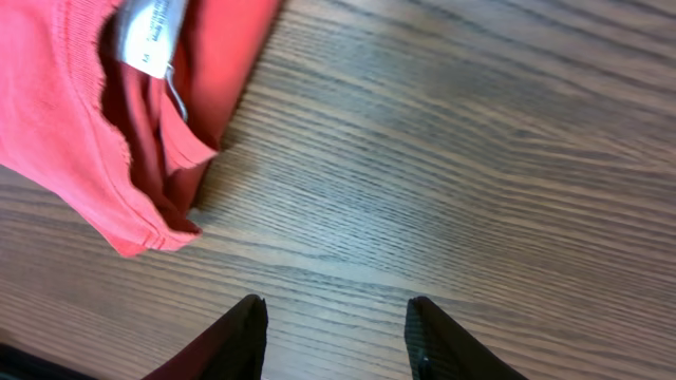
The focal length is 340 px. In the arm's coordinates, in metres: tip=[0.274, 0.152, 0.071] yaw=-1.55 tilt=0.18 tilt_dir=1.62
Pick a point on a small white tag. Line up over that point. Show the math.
Small white tag: pixel (149, 17)
Where the gripper would land: (366, 192)
Gap right in the image ~ -0.083 m
Gap up in the image ~ 0.076 m
Image right, in the arm's axes = (cos(yaw), sin(yaw)) = (cos(-1.55), sin(-1.55)) = (0.021, -1.000)
Image up, in the arm's axes = (-sin(yaw), cos(yaw)) = (1.000, 0.021)
Move = gap right * image right + gap up * image up = -0.083 * (0.021, -1.000) + 0.076 * (1.000, 0.021) = (0.074, 0.085) m
New position = tip + move = (0.274, 0.152) + (0.074, 0.085) = (0.348, 0.237) m
Distance to move = sqrt(0.074**2 + 0.085**2) = 0.113 m
Lined up already (within 0.02 m)? 0.113 >= 0.02, so no
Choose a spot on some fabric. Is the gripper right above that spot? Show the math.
Fabric: pixel (97, 137)
Where the gripper would land: (366, 192)
Gap right in the image ~ -0.113 m
Gap up in the image ~ 0.029 m
Image right, in the arm's axes = (cos(yaw), sin(yaw)) = (cos(-1.55), sin(-1.55)) = (0.021, -1.000)
Image up, in the arm's axes = (-sin(yaw), cos(yaw)) = (1.000, 0.021)
Move = gap right * image right + gap up * image up = -0.113 * (0.021, -1.000) + 0.029 * (1.000, 0.021) = (0.027, 0.114) m
New position = tip + move = (0.274, 0.152) + (0.027, 0.114) = (0.301, 0.266) m
Distance to move = sqrt(0.027**2 + 0.114**2) = 0.117 m
Lined up (within 0.02 m)? 0.117 >= 0.02, so no
